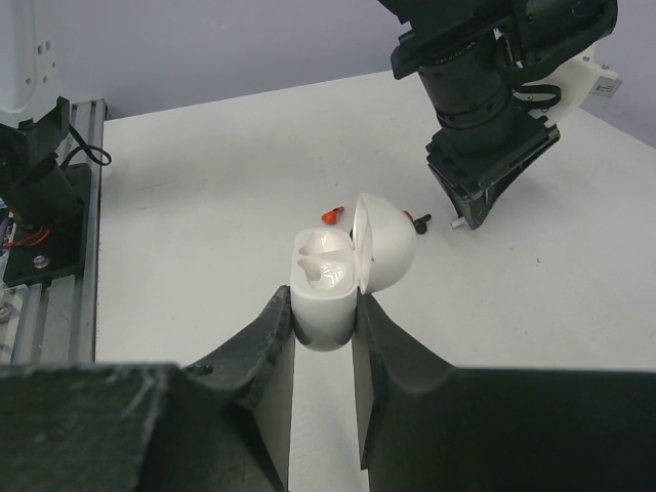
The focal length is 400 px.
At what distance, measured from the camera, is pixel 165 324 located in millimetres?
348

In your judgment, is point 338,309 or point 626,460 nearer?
point 626,460

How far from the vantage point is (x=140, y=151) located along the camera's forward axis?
54.9 centimetres

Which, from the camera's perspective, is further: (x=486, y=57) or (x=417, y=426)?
(x=486, y=57)

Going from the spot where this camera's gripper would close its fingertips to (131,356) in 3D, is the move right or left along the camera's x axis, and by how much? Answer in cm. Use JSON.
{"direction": "left", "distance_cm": 16.2}

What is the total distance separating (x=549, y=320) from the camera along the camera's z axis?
342 millimetres

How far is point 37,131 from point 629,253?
1.905ft

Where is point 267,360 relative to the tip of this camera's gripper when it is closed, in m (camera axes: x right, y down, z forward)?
(-0.012, 0.005, -0.067)

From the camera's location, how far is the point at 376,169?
1.659 feet

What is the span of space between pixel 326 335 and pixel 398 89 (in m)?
0.64

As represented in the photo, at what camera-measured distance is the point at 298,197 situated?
46.9 cm

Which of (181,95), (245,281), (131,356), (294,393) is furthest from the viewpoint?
(181,95)

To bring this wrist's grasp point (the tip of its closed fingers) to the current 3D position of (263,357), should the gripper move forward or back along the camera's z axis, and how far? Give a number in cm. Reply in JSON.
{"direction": "back", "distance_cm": 6.6}

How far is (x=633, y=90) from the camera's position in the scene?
0.56 meters

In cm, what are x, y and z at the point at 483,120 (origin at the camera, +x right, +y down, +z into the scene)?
(11.8, -9.9, 30.5)

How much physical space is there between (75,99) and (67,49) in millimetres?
79

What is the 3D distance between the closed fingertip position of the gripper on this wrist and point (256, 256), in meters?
0.26

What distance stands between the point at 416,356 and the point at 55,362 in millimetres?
353

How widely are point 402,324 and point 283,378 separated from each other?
259 millimetres

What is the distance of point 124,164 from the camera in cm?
52.8

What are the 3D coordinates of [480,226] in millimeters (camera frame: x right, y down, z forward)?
(162, -25, 429)

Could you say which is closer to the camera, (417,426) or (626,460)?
(626,460)

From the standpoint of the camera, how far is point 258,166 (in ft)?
1.70

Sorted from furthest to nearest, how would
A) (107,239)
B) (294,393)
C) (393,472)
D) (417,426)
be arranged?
(107,239)
(294,393)
(393,472)
(417,426)

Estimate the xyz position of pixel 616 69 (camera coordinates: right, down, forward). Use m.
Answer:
(0.413, -0.259, 0.569)

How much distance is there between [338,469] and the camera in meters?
0.26

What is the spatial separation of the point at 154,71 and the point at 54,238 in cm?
38.4
